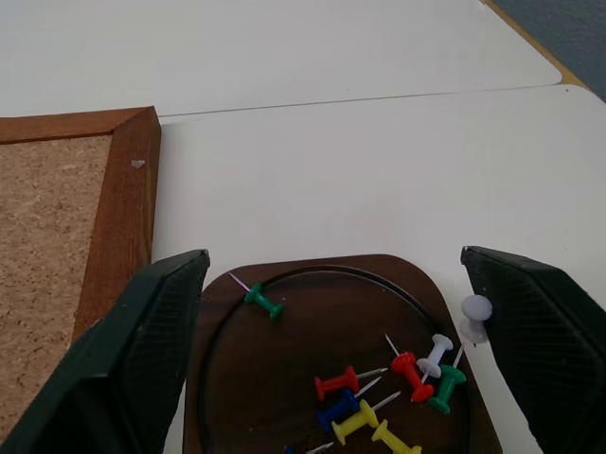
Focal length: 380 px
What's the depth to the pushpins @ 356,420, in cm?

About 12.9 centimeters.

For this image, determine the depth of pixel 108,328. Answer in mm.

About 62 millimeters.

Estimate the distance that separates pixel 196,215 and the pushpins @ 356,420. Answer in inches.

About 4.3 inches.

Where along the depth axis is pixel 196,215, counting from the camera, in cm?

About 17.6 centimeters.

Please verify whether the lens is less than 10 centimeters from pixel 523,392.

Yes.

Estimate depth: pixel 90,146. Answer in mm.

About 188 millimeters.

